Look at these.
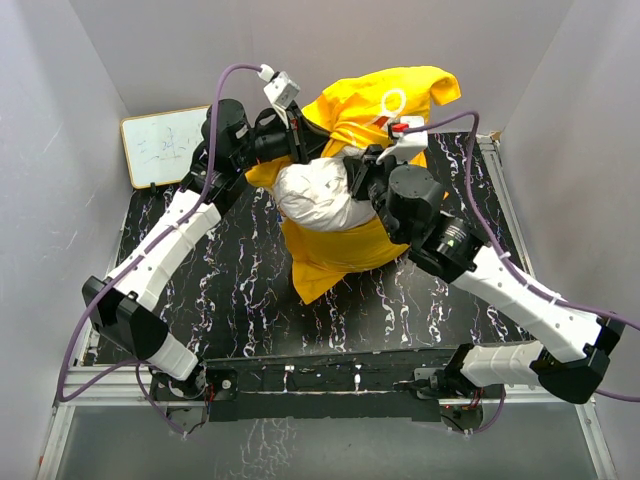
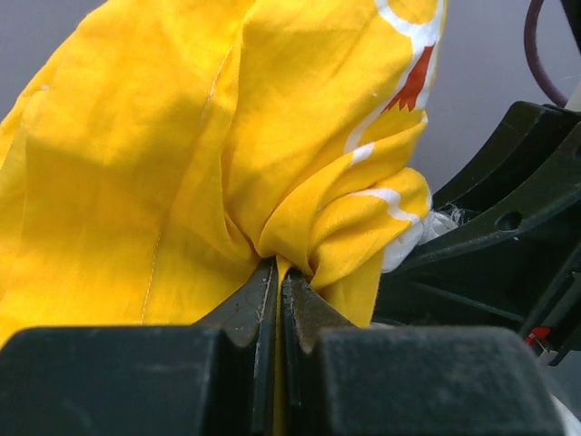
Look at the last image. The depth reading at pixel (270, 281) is 4.5 inches.
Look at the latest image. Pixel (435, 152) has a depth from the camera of 26.3 inches.
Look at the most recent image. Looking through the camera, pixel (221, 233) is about 5.0 inches away.
